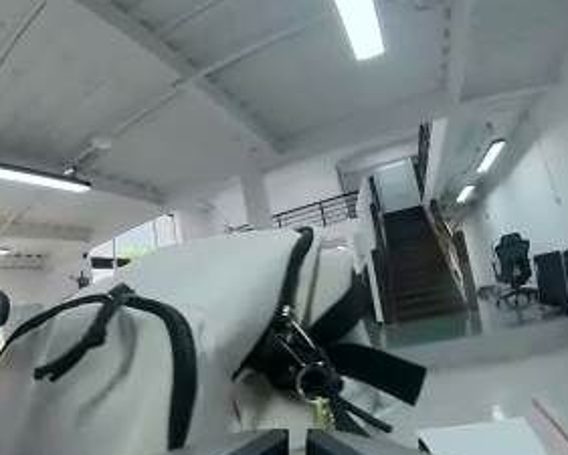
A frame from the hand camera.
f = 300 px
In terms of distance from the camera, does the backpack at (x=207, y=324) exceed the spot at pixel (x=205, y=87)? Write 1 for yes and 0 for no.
0
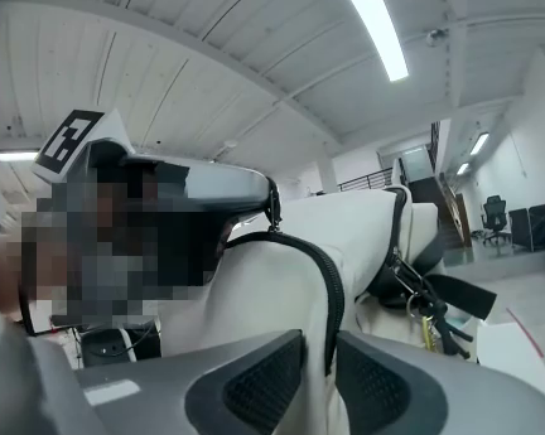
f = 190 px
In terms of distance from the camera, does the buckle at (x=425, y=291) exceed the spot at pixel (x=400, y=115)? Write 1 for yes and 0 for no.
0
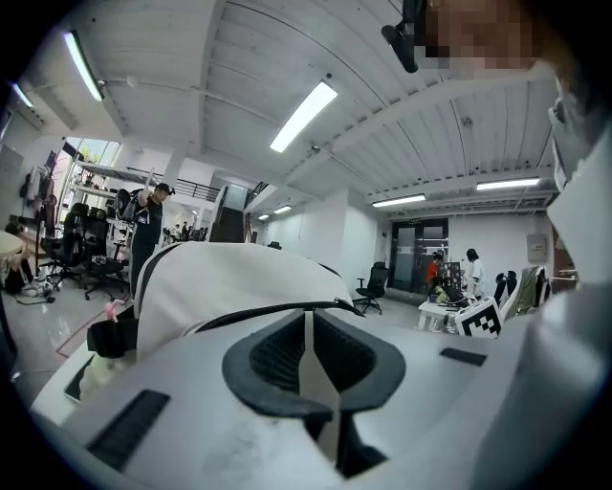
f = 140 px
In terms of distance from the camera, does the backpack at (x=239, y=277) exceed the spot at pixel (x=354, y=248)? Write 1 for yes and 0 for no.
0
